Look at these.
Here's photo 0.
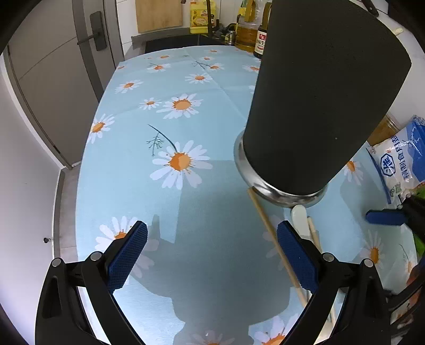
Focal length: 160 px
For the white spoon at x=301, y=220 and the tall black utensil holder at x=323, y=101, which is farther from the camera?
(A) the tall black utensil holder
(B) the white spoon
B
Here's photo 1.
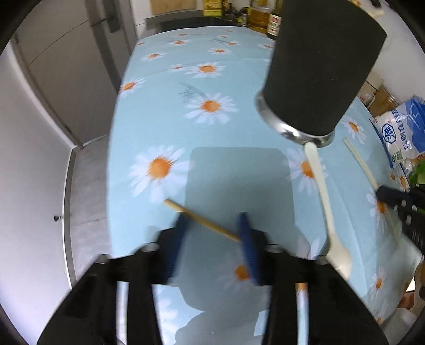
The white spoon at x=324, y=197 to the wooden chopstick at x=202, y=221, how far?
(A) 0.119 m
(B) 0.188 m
A
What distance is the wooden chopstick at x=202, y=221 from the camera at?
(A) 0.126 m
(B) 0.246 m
A
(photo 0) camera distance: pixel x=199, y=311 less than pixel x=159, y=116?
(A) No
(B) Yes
B
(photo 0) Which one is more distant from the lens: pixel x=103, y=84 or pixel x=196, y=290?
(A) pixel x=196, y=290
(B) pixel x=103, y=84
B
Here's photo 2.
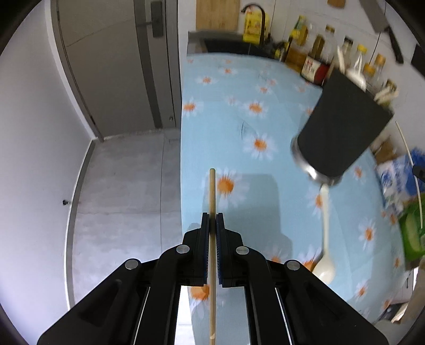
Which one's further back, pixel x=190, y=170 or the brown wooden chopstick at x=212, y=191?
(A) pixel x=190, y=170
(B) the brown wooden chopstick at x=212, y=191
A
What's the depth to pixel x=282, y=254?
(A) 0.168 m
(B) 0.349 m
A
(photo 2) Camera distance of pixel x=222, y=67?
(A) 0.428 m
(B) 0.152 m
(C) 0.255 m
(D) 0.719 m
A
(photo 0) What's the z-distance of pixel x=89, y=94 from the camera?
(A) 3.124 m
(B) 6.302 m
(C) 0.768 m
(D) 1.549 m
C
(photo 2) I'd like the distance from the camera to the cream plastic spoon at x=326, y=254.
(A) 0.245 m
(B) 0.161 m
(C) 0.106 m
B
